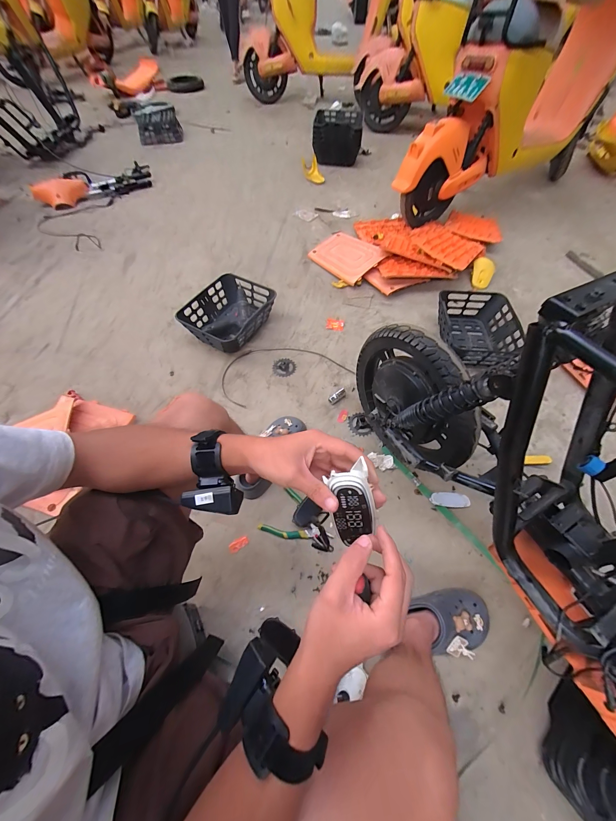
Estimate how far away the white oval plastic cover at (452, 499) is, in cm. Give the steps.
Edges: (429, 500), (469, 500)
True size ≈ 11.4 cm
Apparent size = 469 - 429 = 40 px
Focal length ≈ 280 px
Depth = focal length · true size / apparent size = 280 · 11.4 / 40 = 79.8 cm
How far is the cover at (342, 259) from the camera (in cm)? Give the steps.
Edges: (307, 256), (386, 254)
True size ≈ 37.4 cm
Apparent size = √((386 - 307)² + (256 - 254)²) = 79 px
Depth = focal length · true size / apparent size = 280 · 37.4 / 79 = 132.6 cm
